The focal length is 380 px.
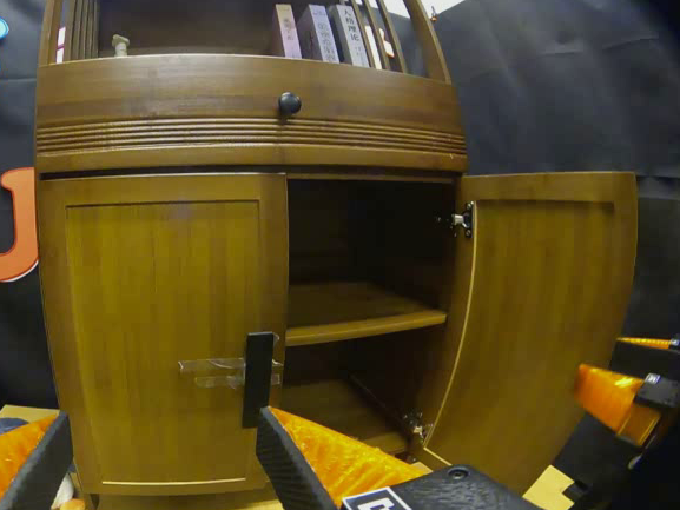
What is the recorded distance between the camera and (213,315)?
1.223 ft

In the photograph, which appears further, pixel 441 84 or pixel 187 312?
pixel 441 84

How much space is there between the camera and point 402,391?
632 millimetres

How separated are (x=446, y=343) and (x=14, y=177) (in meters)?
0.903

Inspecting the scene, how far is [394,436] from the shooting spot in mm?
612

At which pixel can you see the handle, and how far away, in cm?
[258, 376], 38.8 cm

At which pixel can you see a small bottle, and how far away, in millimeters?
(119,44), 502 millimeters

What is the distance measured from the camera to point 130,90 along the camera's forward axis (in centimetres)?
30.8

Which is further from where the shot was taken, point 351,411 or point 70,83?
point 351,411

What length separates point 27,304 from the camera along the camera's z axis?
0.603 meters

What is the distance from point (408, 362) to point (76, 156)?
0.593m

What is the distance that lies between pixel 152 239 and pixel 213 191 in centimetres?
8.3

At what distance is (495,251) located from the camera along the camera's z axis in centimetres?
45.7

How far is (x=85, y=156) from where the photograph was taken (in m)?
0.291

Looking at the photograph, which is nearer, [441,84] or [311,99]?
[311,99]

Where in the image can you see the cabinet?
(249,124)

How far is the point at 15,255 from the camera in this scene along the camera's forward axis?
580 mm

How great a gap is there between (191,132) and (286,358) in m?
0.622

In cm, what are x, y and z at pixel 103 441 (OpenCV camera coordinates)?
(-25.6, 26.5, 33.7)

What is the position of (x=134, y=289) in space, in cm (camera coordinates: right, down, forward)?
(-20.1, 4.0, 33.1)
